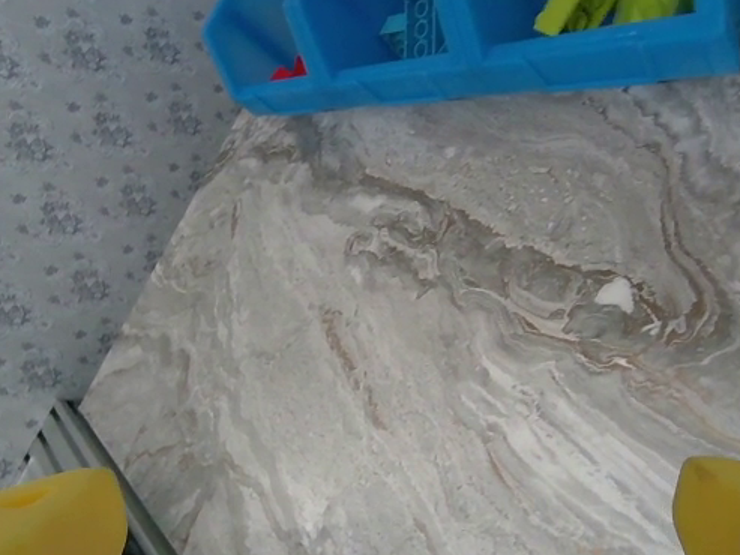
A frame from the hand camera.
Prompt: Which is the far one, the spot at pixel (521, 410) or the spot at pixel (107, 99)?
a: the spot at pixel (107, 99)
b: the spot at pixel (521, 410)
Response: a

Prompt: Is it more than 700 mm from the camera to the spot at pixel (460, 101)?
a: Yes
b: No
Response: b

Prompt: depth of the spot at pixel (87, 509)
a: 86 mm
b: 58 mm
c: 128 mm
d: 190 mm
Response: a

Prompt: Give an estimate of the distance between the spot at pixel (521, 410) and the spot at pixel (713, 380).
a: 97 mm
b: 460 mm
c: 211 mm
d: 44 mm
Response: a

